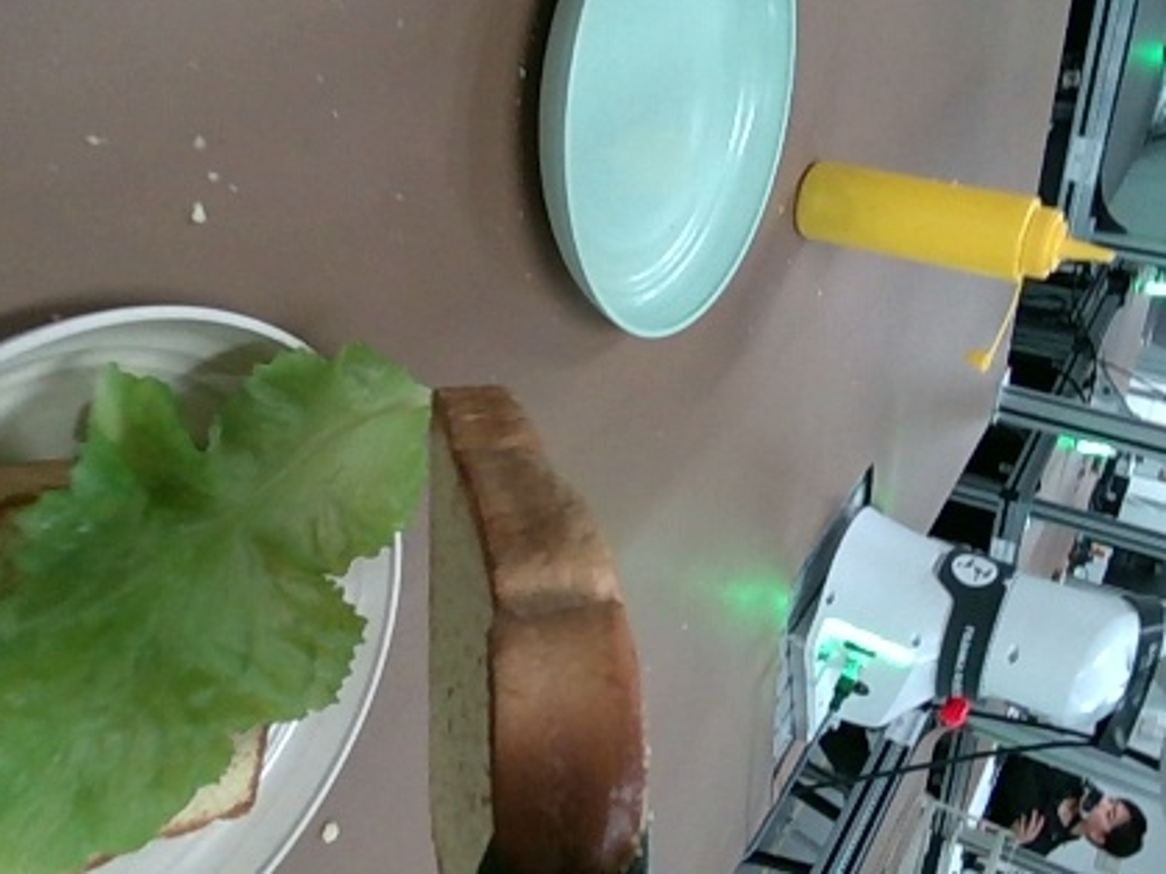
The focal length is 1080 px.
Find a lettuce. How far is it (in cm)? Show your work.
Pixel: (32, 727)
Edge pixels: (36, 504), (271, 722)
Size in the image = sqrt((271 - 36)**2 + (722 - 504)**2) = 321 px
True size ~ 7.7 cm
Distance = focal length * true size / size in the image = 1080 * 7.7 / 321 = 25.9 cm
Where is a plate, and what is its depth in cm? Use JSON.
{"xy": [669, 73], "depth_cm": 48.1}
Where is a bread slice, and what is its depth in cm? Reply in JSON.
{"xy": [538, 747], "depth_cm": 12.7}
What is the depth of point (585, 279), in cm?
43.1
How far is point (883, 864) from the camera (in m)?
1.90
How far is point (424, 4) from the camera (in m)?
0.35
